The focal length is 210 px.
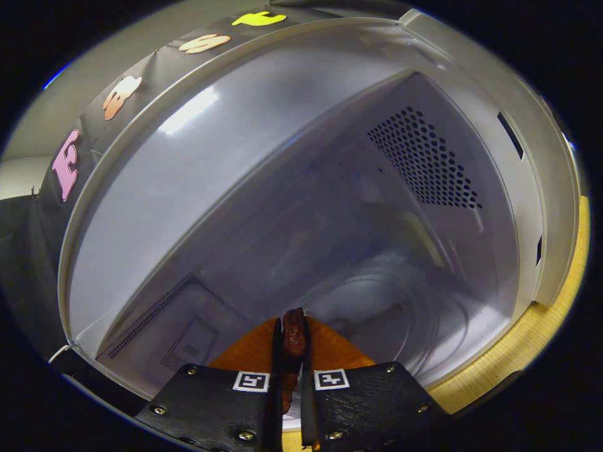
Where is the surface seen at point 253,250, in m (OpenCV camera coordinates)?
(-0.064, 0.037, 0.267)

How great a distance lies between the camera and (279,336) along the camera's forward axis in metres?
0.101

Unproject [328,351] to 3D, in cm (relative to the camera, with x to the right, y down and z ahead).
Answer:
(1.4, 7.0, 8.2)

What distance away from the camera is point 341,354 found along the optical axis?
0.259ft

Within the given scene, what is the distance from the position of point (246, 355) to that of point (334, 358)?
4.2 cm

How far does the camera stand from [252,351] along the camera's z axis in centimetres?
8.2

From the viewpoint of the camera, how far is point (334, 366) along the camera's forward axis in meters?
0.069

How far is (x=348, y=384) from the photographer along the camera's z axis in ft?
0.166

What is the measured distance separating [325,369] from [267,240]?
0.696 ft

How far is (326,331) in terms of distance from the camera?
0.345 feet

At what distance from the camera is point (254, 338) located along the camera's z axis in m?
0.096

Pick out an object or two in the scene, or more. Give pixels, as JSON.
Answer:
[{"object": "open microwave", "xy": [550, 188]}, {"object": "light wooden table", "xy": [539, 326]}, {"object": "round glass turntable", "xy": [392, 307]}, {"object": "perforated panel", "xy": [178, 339]}]

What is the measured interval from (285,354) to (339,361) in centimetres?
2.8

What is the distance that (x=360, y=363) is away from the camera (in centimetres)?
6.9
